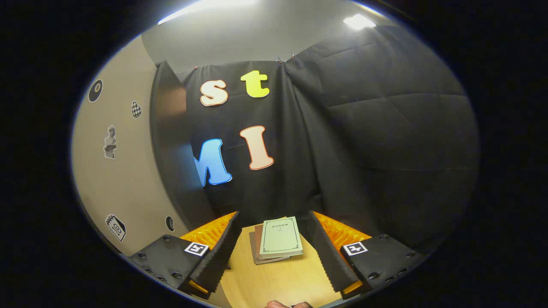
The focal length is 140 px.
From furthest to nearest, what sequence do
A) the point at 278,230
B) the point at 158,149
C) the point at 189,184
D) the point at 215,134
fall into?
the point at 215,134 > the point at 278,230 > the point at 189,184 > the point at 158,149

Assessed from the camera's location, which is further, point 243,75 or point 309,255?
point 243,75

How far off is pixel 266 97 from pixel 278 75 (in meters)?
0.307

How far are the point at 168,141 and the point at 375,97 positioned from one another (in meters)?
0.834

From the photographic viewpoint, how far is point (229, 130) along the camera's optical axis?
830mm

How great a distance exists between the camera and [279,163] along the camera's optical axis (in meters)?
0.933

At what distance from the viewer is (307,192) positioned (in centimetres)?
85.2

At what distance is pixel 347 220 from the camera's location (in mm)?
620

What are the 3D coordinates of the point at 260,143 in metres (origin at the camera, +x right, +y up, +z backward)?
(-0.090, 0.106, -0.887)

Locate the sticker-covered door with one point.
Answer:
[115, 171]

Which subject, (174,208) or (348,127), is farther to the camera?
(348,127)

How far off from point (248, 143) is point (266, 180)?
294 mm

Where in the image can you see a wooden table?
(278, 284)

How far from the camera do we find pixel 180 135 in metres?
0.443

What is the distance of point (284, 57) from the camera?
108.4 cm

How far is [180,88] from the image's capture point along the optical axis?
0.472 metres

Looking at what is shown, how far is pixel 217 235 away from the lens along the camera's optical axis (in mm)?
88

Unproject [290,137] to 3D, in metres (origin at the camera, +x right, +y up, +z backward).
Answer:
(0.103, 0.150, -0.900)

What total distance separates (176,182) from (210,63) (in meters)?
1.130
